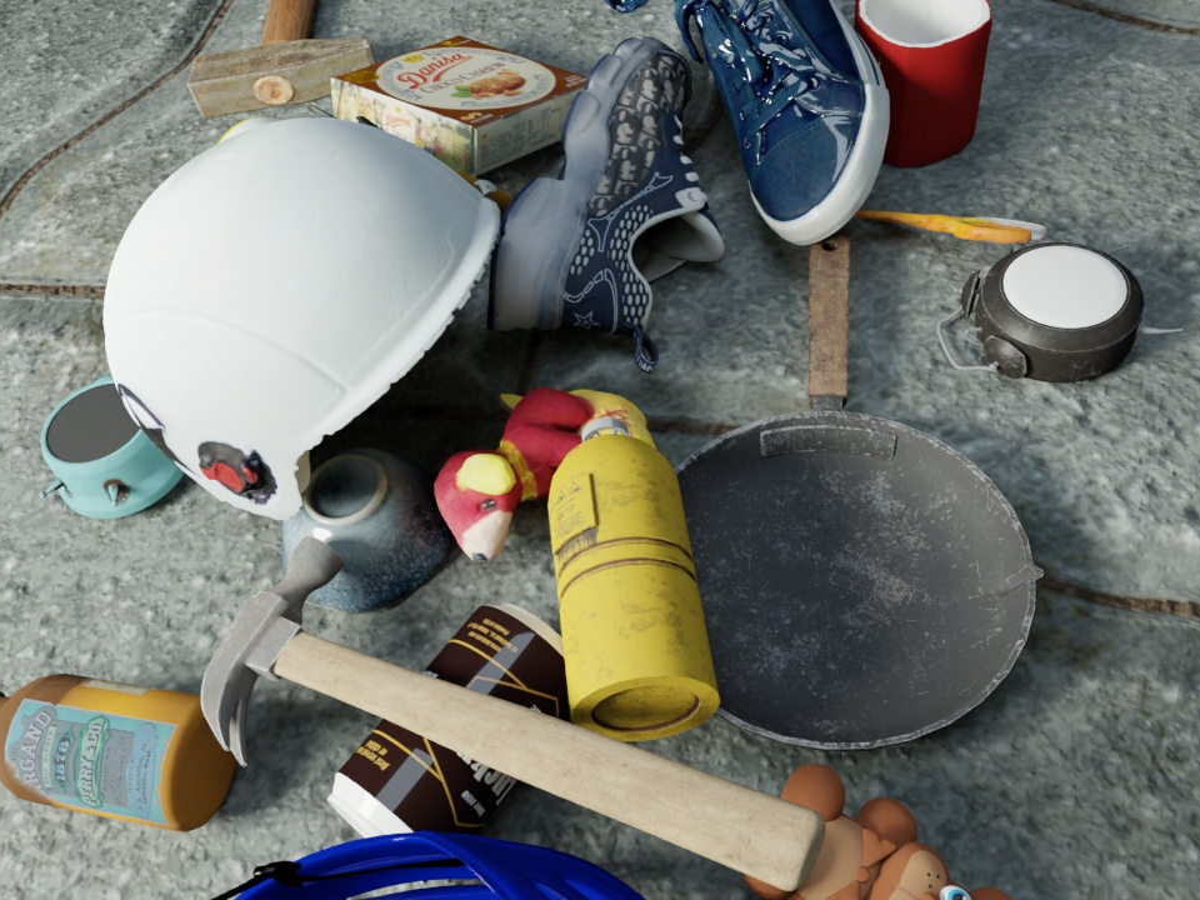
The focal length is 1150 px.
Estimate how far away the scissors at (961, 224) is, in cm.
75.4
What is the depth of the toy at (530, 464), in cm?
67.3
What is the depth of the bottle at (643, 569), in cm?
57.5
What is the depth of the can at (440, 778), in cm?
57.0
